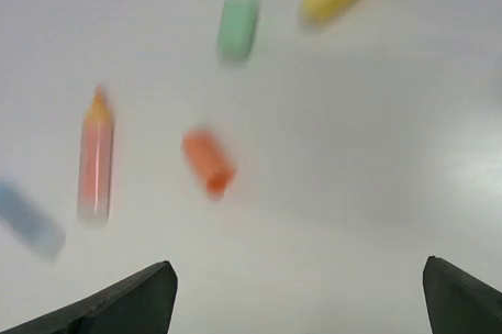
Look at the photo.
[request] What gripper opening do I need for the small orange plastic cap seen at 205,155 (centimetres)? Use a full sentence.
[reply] The small orange plastic cap seen at 205,155 is approximately 2.5 centimetres in width.
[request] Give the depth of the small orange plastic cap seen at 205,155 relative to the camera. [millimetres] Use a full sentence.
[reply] The distance from the camera to the small orange plastic cap seen at 205,155 is 296 millimetres.
